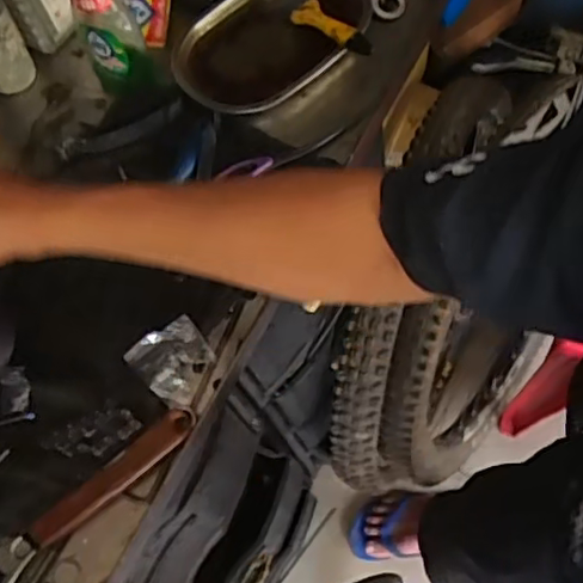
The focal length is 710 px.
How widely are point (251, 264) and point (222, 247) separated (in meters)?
0.02

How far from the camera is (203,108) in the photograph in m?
0.70

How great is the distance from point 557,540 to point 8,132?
2.226 ft

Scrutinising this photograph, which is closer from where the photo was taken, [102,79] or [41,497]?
[41,497]

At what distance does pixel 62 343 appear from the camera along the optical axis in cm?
64.0

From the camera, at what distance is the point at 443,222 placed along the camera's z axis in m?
0.37

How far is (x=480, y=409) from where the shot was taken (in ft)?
4.27

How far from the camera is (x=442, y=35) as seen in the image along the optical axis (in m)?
1.10

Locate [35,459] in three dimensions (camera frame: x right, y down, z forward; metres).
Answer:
(-0.209, 0.135, 0.608)

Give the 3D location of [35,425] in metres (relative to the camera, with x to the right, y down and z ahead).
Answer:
(-0.216, 0.111, 0.626)

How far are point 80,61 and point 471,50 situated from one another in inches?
28.47

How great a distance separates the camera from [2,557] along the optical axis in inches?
22.75

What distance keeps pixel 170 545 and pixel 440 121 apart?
1.960 feet

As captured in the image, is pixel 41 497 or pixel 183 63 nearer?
pixel 41 497

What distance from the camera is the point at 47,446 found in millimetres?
613

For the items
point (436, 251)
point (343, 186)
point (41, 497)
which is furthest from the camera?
point (41, 497)

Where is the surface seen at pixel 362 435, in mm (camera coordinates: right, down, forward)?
(93, 181, 926)

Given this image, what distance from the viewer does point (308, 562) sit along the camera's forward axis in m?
1.50

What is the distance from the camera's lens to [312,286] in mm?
457

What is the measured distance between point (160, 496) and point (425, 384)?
40.5cm

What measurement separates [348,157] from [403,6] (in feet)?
0.69

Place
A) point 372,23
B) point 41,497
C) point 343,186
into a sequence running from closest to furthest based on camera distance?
point 343,186 → point 41,497 → point 372,23

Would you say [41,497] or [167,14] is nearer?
[41,497]
